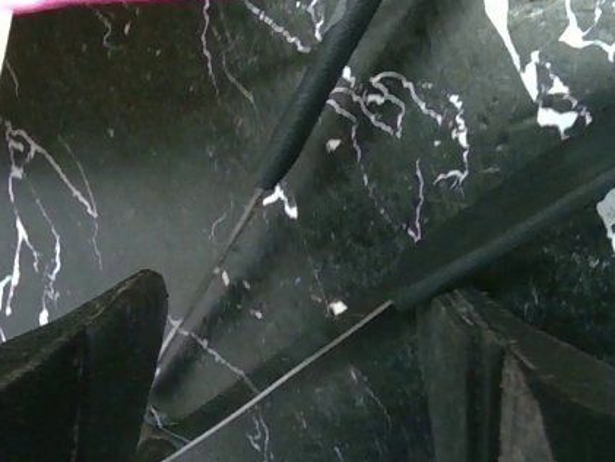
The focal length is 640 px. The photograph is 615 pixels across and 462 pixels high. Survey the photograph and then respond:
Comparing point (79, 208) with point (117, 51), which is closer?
point (117, 51)

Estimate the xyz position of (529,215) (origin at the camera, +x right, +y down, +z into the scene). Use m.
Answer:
(0.046, -0.003, 0.130)

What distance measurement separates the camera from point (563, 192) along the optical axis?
127 millimetres

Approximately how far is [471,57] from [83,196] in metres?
0.119

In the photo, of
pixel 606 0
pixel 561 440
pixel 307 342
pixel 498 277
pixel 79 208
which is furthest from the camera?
pixel 79 208

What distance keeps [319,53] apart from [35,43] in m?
0.091

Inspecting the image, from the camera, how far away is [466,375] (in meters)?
0.108

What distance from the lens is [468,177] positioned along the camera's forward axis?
143mm

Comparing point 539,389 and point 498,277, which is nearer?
point 539,389

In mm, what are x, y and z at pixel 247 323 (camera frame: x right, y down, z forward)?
(-17, 26, 178)

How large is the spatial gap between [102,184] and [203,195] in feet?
0.113

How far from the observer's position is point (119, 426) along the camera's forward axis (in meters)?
0.118

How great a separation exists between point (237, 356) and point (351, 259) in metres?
0.048

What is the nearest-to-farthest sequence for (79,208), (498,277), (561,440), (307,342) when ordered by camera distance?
(561,440) < (498,277) < (307,342) < (79,208)

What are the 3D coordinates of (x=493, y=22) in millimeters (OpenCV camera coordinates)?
(39, -44, 132)

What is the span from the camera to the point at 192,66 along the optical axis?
0.164m

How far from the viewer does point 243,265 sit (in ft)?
0.569

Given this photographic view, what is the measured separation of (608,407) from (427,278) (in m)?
0.080

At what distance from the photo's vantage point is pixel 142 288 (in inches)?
5.28

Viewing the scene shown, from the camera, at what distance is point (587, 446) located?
0.062 m

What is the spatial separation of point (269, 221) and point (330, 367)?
0.139ft

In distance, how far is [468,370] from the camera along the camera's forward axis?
0.106 metres

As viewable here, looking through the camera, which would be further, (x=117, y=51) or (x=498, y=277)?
(x=117, y=51)
